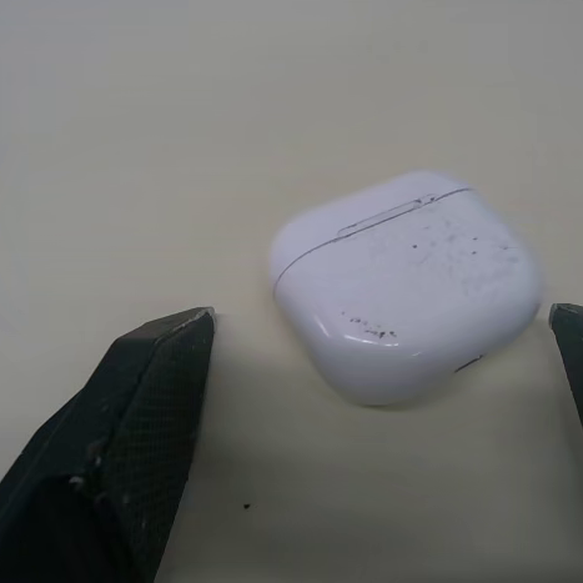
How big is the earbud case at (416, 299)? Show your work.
Real size ≈ 4.1 cm
Edges: (352, 195), (459, 368)
Size in pixels = √((459 − 352)² + (368 − 195)²) = 203 px
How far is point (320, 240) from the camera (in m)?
0.095
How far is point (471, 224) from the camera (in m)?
0.099
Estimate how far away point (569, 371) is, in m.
0.087
